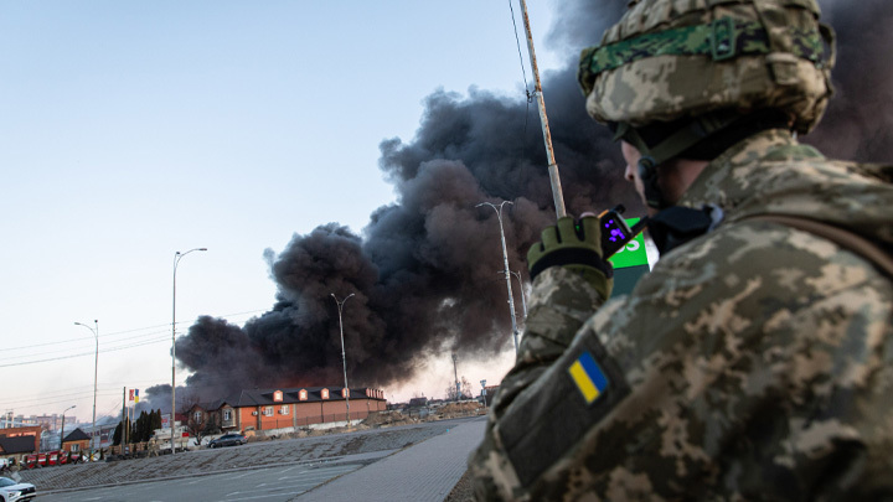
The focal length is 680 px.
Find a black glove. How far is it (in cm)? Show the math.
Pixel: (573, 252)
Opposite edges: (542, 238), (613, 269)
Size in the image = √((613 − 542)² + (269 − 238)²) = 77 px
Physical size ≈ 11.0 cm
Distance = focal length × physical size ÷ size in the image = 680 × 11.0 ÷ 77 = 97.1 cm
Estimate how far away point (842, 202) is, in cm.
94.4
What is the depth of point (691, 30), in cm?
96.5
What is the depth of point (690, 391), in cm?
94.3
